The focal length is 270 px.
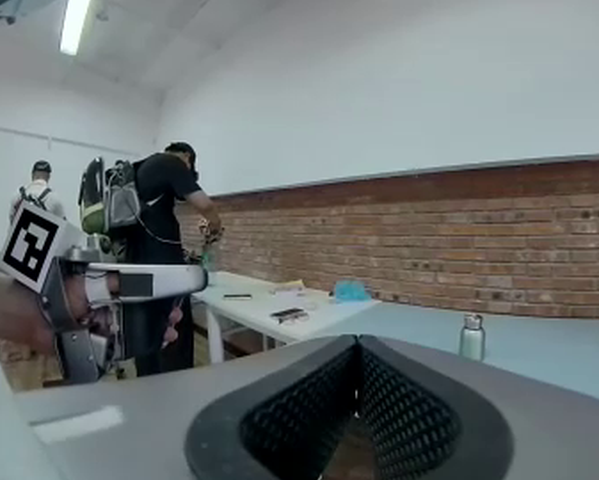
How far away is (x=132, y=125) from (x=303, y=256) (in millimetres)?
3320

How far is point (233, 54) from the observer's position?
222.3cm

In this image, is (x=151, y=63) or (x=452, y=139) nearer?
(x=452, y=139)

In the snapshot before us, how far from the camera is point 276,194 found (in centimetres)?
191.0

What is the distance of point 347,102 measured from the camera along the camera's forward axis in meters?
1.302

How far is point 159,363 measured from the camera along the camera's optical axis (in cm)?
133.4

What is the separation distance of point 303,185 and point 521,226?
1.183m

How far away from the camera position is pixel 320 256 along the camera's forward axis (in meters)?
1.618

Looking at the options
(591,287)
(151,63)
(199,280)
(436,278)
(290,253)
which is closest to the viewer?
(199,280)

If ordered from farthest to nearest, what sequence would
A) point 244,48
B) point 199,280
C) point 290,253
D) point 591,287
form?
1. point 244,48
2. point 290,253
3. point 591,287
4. point 199,280

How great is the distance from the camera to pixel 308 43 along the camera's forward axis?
4.994 ft

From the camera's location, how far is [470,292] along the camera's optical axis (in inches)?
39.62

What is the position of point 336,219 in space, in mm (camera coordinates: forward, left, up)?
(1530, -212, 117)

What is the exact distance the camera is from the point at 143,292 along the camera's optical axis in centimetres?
22.0

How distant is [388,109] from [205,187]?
181.9 cm

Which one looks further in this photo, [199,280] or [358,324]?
[358,324]

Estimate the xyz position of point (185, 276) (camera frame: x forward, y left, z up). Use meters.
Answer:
(0.238, 0.101, -0.032)

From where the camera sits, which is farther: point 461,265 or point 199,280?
point 461,265

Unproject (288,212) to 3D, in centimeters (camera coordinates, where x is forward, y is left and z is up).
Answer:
(181.7, 7.4, 18.4)

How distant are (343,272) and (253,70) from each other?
5.676ft

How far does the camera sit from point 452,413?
0.189 ft

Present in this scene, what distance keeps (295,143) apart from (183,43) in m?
2.148

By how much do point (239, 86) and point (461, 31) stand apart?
1787 millimetres
